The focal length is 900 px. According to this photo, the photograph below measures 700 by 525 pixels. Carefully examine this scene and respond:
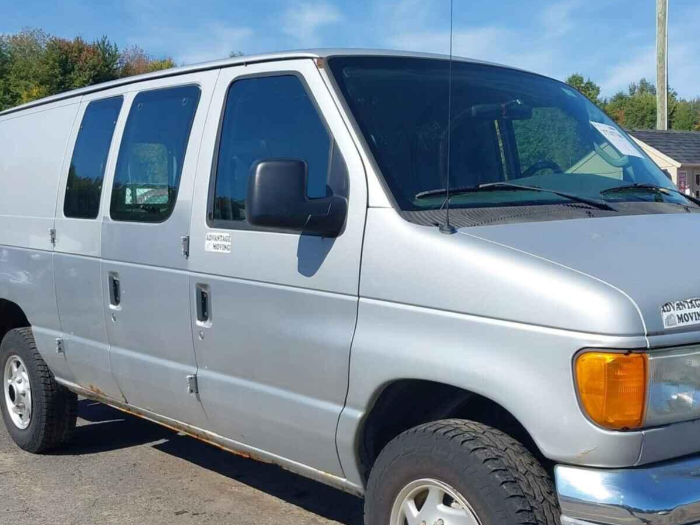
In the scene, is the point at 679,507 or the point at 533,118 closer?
the point at 679,507

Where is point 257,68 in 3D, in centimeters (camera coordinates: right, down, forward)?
(-42, -89, 420)

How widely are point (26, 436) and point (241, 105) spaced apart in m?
3.24

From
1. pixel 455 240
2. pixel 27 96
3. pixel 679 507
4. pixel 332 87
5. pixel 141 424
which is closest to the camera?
pixel 679 507

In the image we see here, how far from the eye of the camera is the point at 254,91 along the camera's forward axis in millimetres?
4190

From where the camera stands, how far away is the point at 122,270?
15.8 feet

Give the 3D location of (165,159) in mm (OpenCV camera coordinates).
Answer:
(-933, -522, 4617)

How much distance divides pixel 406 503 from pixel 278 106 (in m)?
1.83

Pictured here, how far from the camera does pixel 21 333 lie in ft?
20.0

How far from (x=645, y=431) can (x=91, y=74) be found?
51.6 meters

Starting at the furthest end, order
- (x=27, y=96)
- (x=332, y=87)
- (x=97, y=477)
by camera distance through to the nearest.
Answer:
1. (x=27, y=96)
2. (x=97, y=477)
3. (x=332, y=87)

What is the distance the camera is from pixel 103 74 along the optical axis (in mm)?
51384

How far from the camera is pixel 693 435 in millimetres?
2763

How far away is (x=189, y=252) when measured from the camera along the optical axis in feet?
14.1

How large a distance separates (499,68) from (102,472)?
3.51m

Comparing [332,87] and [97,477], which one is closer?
[332,87]

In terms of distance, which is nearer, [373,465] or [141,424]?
[373,465]

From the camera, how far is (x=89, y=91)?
553 centimetres

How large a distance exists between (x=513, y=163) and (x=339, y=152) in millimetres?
797

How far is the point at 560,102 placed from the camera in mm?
4495

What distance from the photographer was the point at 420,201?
3.48 metres

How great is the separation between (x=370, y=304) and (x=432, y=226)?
0.39 m

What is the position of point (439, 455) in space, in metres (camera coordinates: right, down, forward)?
(0.31, 0.67, 3.07)
